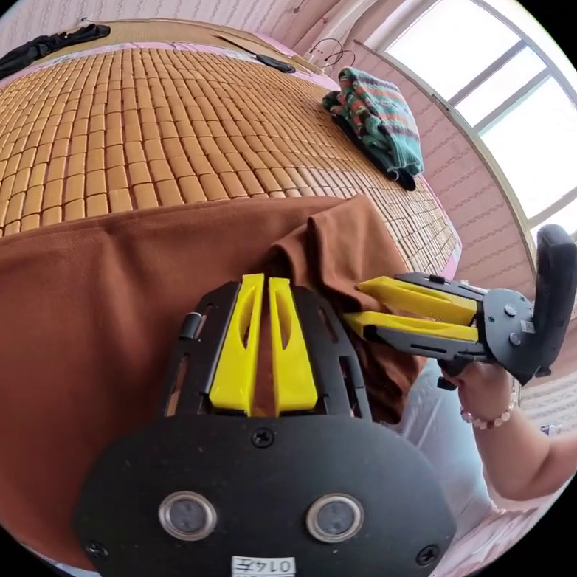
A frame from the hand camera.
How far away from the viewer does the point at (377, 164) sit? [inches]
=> 18.3
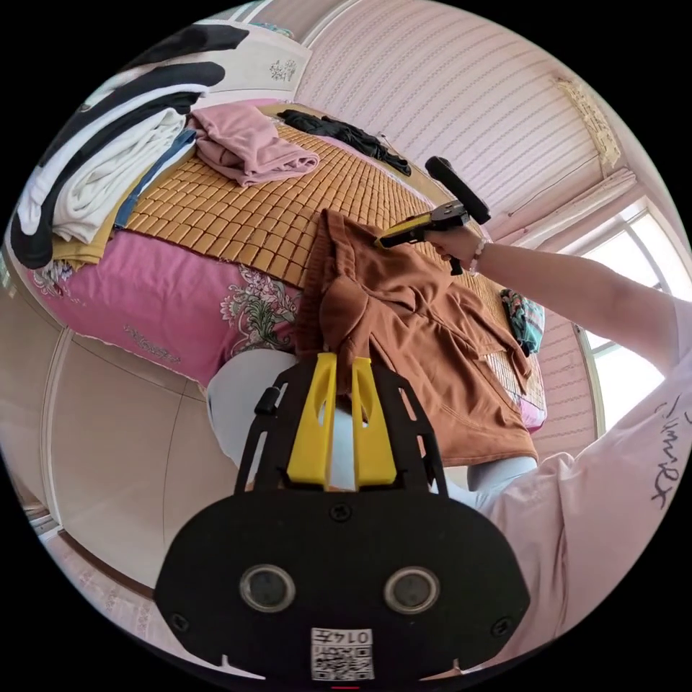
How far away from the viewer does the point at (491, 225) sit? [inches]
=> 64.9
